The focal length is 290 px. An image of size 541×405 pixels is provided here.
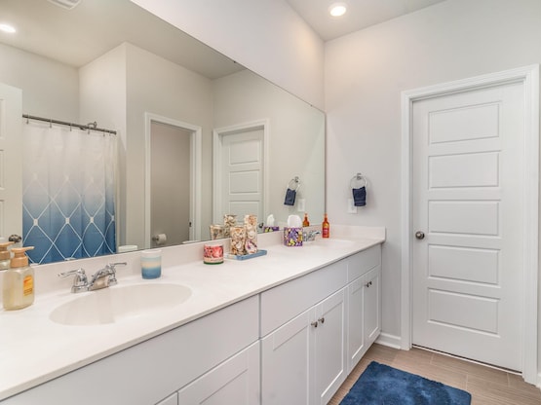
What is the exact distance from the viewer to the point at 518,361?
2.07 meters

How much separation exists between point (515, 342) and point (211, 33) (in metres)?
2.86

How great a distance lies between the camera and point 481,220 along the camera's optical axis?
2.19m

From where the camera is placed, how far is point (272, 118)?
2.19 metres

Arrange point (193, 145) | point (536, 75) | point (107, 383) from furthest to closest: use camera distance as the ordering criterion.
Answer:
point (536, 75), point (193, 145), point (107, 383)

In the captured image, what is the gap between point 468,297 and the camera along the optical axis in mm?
2242

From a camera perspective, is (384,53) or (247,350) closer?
(247,350)

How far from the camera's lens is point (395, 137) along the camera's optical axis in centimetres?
244

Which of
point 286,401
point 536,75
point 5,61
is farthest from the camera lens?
point 536,75

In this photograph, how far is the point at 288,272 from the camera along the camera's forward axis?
137 centimetres

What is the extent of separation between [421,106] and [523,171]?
0.85 metres

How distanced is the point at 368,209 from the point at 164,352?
214cm

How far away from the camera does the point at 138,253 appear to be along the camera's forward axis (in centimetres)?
131

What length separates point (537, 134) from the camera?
1914 mm

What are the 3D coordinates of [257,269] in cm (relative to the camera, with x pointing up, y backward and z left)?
(-33, -143, 6)

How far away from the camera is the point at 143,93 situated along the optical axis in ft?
4.54

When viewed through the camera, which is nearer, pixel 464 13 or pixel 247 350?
pixel 247 350

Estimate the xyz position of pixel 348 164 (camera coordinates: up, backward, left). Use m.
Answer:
(0.35, -2.67, -0.71)

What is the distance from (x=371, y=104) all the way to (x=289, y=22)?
3.15 feet

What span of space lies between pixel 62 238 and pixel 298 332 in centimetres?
107

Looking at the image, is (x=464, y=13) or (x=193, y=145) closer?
(x=193, y=145)

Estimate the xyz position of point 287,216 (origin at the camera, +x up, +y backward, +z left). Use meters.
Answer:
(-0.11, -2.35, -0.13)

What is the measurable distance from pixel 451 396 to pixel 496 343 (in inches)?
25.5
